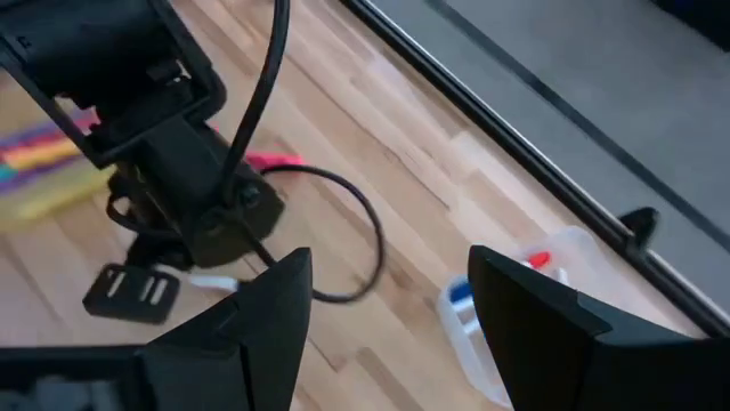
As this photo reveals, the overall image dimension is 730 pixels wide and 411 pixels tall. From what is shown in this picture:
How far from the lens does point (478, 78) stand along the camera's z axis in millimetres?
1693

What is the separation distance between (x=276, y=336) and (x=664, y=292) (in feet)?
1.812

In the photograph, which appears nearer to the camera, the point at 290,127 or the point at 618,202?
the point at 290,127

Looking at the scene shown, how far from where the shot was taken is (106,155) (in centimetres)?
19.8

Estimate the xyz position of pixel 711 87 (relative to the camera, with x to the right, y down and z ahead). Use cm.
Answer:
(173.8, -57.7, 183.3)

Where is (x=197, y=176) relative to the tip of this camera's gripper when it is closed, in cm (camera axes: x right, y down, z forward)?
(-9.9, -3.3, 9.0)

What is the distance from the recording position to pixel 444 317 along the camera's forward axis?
41.6 centimetres

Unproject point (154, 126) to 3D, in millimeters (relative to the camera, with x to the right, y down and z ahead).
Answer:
(-115, -43, 204)

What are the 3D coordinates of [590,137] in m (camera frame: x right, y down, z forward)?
(1.007, -0.291, 1.631)

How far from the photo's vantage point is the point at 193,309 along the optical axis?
0.390 m

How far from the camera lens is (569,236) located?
0.476m

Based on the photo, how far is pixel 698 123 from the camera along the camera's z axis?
68.06 inches

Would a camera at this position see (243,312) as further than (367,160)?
No

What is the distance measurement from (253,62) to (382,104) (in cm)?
19.4

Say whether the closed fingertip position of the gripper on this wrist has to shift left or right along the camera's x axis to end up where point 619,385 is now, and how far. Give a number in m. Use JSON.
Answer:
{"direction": "right", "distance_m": 0.027}

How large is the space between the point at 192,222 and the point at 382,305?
0.265 meters

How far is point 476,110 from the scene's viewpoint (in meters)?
0.520

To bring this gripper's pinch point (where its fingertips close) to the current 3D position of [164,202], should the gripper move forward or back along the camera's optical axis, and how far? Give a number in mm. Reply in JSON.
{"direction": "forward", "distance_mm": 95}

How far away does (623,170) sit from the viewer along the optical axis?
5.170 ft

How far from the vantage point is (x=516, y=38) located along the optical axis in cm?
182.7

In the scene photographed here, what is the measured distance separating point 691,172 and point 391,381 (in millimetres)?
1899

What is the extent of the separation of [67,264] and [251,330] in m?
0.446

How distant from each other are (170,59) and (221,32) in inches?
15.14

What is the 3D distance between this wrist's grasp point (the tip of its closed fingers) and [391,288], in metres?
0.325

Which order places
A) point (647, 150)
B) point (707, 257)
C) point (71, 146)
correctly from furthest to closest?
point (647, 150), point (707, 257), point (71, 146)

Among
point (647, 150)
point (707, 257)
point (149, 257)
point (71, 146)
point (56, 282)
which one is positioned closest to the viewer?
point (149, 257)

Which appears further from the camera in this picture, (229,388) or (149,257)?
(149,257)
